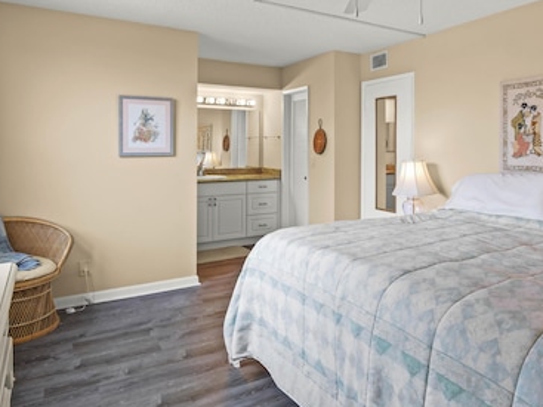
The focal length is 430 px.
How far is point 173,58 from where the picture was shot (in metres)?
4.12

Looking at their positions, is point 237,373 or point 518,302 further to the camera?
point 237,373

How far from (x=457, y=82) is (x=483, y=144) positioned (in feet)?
2.11

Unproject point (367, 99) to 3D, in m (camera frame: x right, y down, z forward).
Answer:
(1.13, -1.21, 4.78)

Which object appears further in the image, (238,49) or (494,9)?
(238,49)

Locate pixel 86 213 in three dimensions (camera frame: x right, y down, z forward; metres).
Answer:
(-1.56, 0.07, 3.98)

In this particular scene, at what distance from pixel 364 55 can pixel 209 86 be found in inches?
79.1

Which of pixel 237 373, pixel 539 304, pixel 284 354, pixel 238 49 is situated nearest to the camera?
pixel 539 304

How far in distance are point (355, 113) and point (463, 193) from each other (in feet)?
6.73

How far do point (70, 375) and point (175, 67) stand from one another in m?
2.66

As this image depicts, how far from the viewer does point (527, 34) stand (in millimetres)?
2973

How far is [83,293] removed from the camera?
4.02 meters

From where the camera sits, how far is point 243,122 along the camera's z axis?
6.64m

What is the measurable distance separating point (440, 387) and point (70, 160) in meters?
3.50

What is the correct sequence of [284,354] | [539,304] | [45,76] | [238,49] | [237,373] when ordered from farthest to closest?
[238,49], [45,76], [237,373], [284,354], [539,304]

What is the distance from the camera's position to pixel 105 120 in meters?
3.96

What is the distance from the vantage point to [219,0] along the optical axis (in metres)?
3.22

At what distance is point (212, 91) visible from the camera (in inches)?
250

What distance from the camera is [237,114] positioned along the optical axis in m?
6.58

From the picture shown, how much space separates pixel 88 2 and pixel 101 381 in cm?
270

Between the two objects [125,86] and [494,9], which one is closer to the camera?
[494,9]

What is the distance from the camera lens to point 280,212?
20.9 feet

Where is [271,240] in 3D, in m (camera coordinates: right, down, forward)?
(0.01, 0.21, 2.59)
